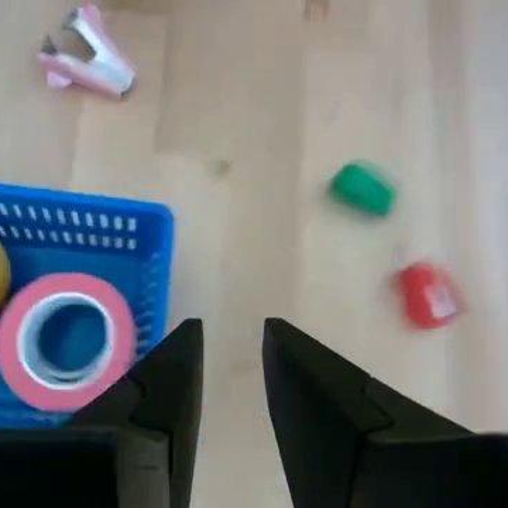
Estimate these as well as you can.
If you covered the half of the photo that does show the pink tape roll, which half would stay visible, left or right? right
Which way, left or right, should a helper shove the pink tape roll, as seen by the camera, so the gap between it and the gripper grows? left
